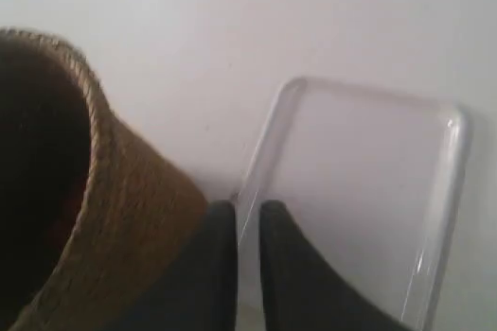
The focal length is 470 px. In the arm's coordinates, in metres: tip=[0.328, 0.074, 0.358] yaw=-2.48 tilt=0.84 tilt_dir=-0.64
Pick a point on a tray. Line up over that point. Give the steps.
Tray: at (363, 178)
Where the gripper would land: (335, 314)
Offset right in the image ≈ 0.038 m
Offset up in the image ≈ 0.127 m
Image right, in the arm's axes = (cos(yaw), sin(yaw)) = (cos(-2.48), sin(-2.48)) = (-0.789, -0.614)
Image up, in the arm's axes = (-sin(yaw), cos(yaw)) = (0.614, -0.789)
Move = offset right · image right + offset up · image up = 0.038 · (-0.789, -0.614) + 0.127 · (0.614, -0.789) = (0.048, -0.124) m
Target = tip + move = (0.328, 0.074) + (0.048, -0.124) = (0.376, -0.050) m
Length of the move = √(0.048² + (-0.124)²) = 0.133 m
Lined up before moving (within 0.02 m)? 0.133 ≥ 0.02, so no
